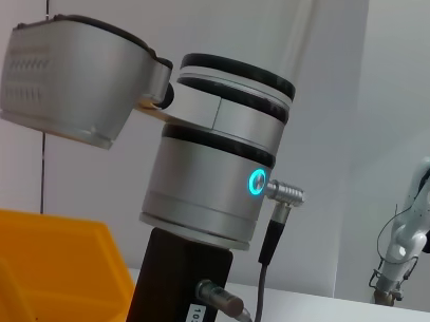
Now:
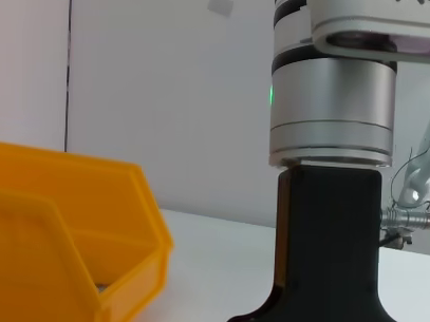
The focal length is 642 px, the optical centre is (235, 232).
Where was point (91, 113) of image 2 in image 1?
[67, 176]
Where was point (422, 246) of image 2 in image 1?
[411, 302]
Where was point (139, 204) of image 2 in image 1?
[106, 263]
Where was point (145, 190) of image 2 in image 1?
[112, 249]
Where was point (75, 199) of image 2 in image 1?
[40, 260]
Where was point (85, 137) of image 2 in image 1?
[61, 200]
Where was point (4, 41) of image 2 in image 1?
out of view
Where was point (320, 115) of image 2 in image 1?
moved
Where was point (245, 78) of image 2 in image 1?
hidden
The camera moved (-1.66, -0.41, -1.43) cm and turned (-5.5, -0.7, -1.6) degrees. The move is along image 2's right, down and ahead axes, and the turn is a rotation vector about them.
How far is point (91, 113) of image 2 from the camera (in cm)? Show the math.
In image 1: (67, 176)
Lens distortion: small
Without the rotation = (67, 176) rotated by (5.5, 0.7, 1.6) degrees = (76, 109)
Parallax in x = 76 - 91 = -15 px
Pixels from centre = 76 - 235 = -159 px
Depth = (focal length * move right - pixels from centre * move ahead) / parallax = (642 * (-1.66) - (-159) * (-1.43)) / (-15) = (-1065.72 - 227.37) / (-15) = -1293.09 / (-15) = 86.2 cm
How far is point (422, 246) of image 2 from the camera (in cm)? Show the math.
In image 1: (411, 302)
Lens distortion: small
Without the rotation = (411, 302) rotated by (5.5, 0.7, 1.6) degrees = (417, 245)
Parallax in x = 417 - 422 = -5 px, too small to triangulate
Estimated depth: about 248.9 cm
